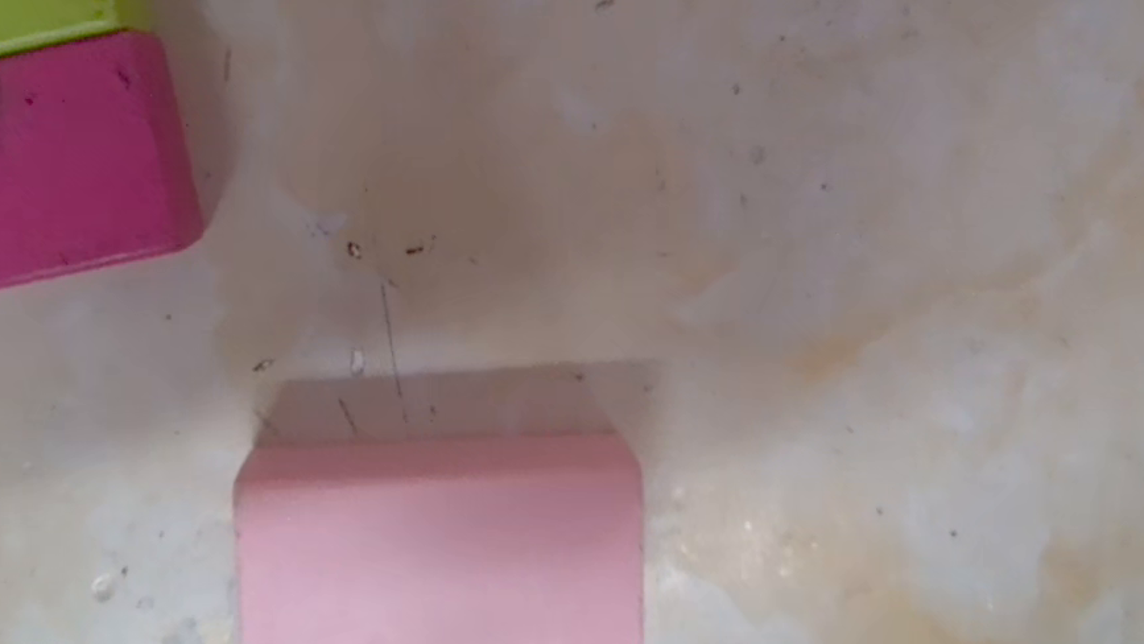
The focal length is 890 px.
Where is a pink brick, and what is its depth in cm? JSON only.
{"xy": [458, 554], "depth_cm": 13.1}
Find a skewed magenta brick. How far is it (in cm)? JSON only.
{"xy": [9, 170], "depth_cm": 12.1}
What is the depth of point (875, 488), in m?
0.15
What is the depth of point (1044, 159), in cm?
14.4
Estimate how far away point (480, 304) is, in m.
0.14
